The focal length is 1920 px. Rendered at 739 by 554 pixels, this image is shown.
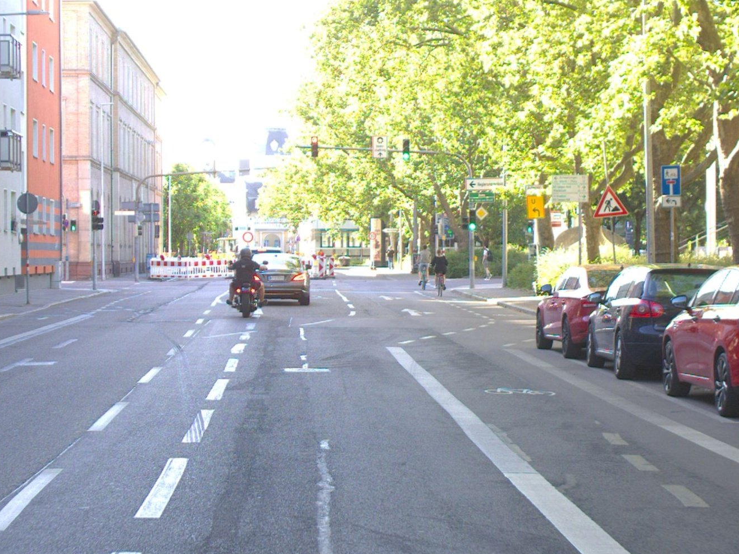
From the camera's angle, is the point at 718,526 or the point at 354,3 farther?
the point at 354,3

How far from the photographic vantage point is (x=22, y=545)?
9956 millimetres

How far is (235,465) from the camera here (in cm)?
1389

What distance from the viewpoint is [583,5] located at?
47.5 m

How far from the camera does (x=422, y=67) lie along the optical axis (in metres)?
72.7

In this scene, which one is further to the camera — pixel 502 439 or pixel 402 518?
pixel 502 439

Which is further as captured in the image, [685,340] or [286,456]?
[685,340]

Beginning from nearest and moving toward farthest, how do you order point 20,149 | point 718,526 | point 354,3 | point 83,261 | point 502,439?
point 718,526 → point 502,439 → point 20,149 → point 354,3 → point 83,261

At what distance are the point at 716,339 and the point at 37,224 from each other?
47.3 m

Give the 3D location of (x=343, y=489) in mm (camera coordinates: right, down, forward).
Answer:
(-170, 1406, 12805)

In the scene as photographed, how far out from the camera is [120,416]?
17.9m

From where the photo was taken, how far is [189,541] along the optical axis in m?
10.2

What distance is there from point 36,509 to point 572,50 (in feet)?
141

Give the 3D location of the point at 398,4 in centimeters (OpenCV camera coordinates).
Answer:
(92, -852, 6057)

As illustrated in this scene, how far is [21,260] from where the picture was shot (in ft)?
200

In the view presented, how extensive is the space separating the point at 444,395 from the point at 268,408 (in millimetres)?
2587

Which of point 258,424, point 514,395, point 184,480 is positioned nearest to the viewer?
point 184,480

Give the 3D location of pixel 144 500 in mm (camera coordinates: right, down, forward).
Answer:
(-1391, 1378, 11888)

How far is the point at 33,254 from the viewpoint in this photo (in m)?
64.0

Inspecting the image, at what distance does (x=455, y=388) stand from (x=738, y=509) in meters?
9.95

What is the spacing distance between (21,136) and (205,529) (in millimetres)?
45687

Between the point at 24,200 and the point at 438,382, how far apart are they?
41.0 m

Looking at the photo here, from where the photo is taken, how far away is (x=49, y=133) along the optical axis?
68.2 m
